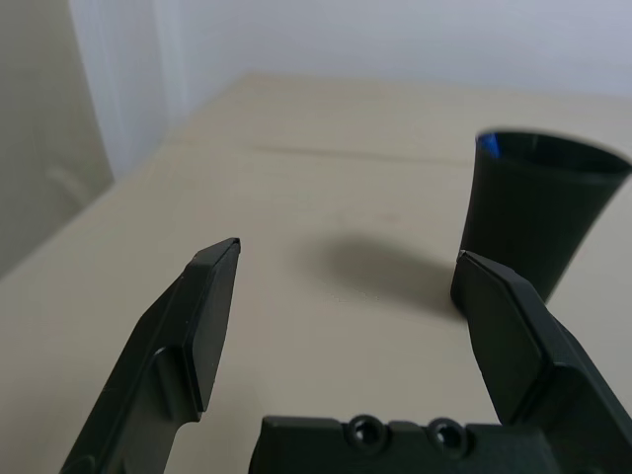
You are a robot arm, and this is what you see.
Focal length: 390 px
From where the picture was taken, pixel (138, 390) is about 70 mm away.
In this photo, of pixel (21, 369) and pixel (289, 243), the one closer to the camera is pixel (21, 369).
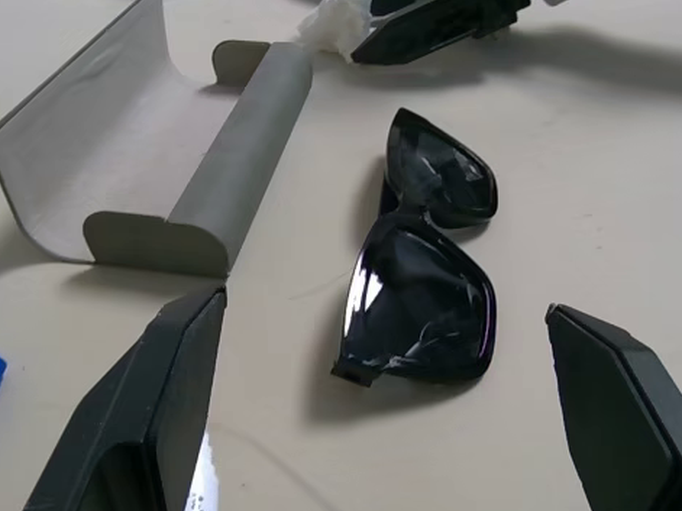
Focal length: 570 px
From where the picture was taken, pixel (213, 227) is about 207 mm away.
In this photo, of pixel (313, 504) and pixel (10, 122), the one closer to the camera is pixel (313, 504).
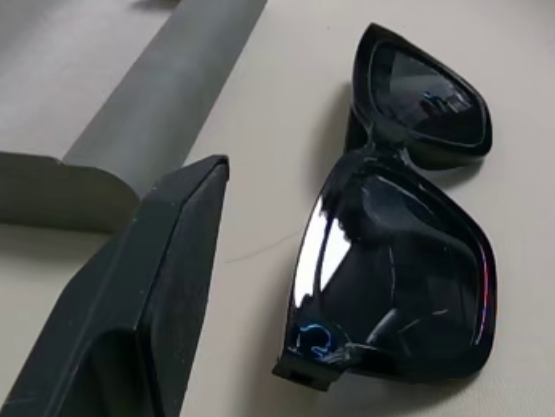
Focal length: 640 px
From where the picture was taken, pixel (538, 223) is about 181 mm away.
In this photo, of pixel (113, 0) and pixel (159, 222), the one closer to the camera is pixel (159, 222).
